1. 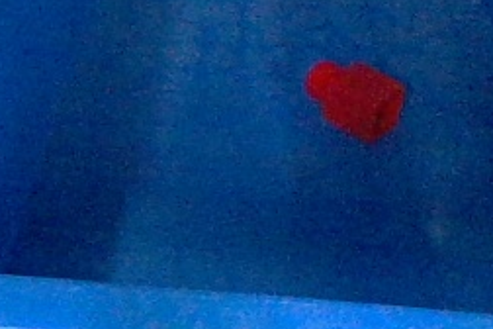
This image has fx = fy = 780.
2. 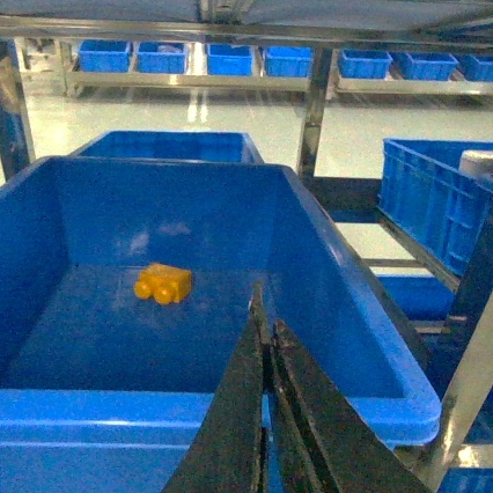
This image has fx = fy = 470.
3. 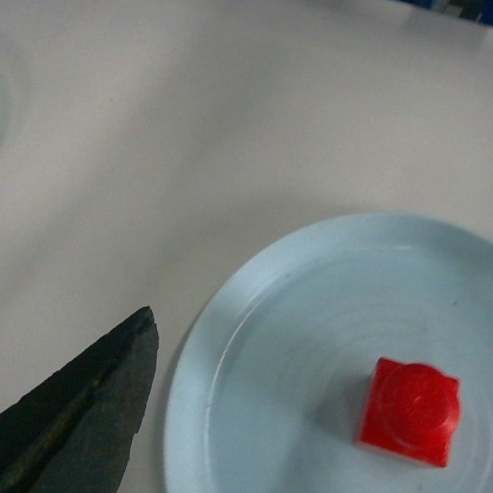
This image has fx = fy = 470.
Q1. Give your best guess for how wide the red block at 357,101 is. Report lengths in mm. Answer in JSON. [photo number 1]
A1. {"answer_mm": 64}

